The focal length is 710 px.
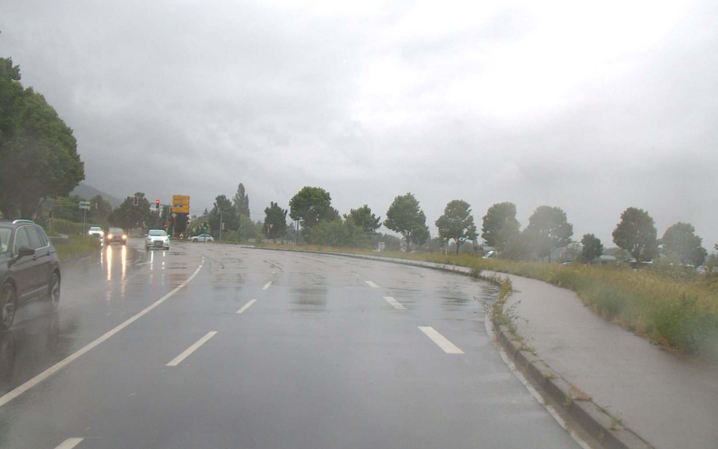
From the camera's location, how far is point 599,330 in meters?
11.2

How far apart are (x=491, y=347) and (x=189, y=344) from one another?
13.9 feet

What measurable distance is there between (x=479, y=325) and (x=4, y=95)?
1123 inches

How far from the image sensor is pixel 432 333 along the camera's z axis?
11743 millimetres

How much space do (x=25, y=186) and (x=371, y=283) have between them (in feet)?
135

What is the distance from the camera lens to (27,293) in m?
11.5

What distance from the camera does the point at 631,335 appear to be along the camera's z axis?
10634 mm

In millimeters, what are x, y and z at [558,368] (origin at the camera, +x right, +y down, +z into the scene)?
(2184, 1505, 7814)

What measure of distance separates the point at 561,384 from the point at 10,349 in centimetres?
841

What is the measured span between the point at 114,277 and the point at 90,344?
28.7ft

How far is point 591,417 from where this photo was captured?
19.6 feet

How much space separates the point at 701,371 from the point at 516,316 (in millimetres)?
4288

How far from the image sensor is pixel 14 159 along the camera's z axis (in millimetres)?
41715

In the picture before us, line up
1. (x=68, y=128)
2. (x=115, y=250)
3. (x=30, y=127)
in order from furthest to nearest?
1. (x=115, y=250)
2. (x=68, y=128)
3. (x=30, y=127)

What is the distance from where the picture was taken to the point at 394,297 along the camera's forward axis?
60.3ft

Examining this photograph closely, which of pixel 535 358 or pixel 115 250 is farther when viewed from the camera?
pixel 115 250

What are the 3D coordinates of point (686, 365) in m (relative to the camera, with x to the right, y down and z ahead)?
(3.88, 1.59, 8.50)

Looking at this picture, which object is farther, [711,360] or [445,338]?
[445,338]

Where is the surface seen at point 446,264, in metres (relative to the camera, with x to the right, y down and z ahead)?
(5.00, 2.17, 40.83)

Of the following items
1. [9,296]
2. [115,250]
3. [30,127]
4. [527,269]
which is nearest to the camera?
[9,296]

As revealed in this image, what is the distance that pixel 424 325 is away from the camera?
1274cm

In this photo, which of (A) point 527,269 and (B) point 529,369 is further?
(A) point 527,269

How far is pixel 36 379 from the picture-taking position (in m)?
7.14
